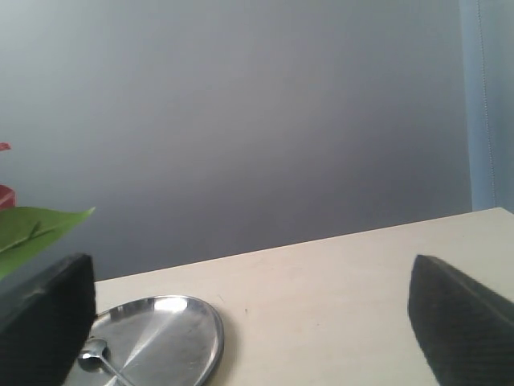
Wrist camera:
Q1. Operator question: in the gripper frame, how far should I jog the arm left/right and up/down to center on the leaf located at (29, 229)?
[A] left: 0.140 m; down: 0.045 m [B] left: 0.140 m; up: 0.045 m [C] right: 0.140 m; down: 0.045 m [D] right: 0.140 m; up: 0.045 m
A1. [A] left: 0.140 m; down: 0.045 m

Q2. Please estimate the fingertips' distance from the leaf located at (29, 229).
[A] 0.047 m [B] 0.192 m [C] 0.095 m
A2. [B] 0.192 m

